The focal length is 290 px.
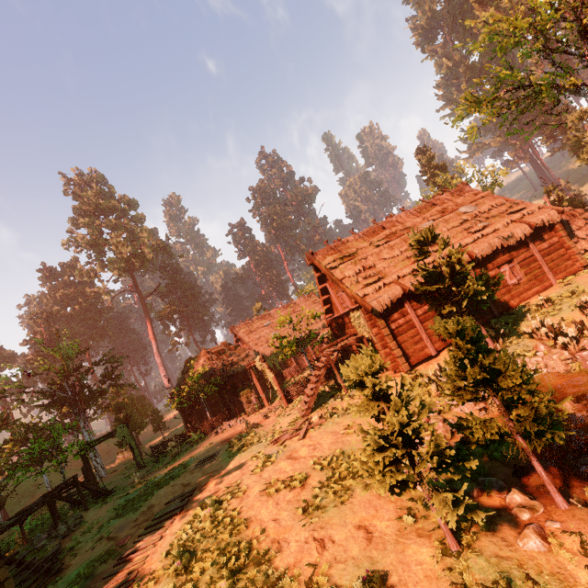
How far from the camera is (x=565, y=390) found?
9.17m

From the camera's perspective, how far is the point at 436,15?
72.7m

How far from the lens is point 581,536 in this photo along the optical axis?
14.5ft

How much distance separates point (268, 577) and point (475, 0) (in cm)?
9047

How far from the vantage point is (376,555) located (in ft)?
18.6

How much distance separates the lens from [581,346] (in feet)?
33.4

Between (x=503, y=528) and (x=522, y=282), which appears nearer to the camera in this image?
(x=503, y=528)

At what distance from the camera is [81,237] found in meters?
57.9

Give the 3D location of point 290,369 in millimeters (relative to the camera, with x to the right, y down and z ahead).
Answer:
(-319, 7529, 29203)

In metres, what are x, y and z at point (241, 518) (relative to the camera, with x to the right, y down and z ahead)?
(-1.50, 6.38, 8.35)

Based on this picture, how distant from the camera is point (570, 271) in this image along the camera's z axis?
15859 mm

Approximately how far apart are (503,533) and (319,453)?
615 centimetres

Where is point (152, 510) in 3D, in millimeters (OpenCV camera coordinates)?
(-5896, 8986, 12211)

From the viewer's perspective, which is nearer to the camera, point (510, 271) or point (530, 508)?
point (530, 508)

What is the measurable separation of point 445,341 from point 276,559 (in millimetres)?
11678

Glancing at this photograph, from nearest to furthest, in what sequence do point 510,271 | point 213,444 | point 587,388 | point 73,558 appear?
point 587,388 → point 73,558 → point 510,271 → point 213,444

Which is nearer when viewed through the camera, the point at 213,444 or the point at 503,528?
the point at 503,528

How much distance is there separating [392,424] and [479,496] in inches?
128

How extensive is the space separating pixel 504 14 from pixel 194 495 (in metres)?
91.7

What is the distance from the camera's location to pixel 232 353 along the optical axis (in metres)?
28.6

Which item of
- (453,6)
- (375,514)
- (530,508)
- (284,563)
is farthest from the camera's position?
(453,6)

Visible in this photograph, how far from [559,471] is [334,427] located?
6907 mm

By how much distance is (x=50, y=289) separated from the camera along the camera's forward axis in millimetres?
60750
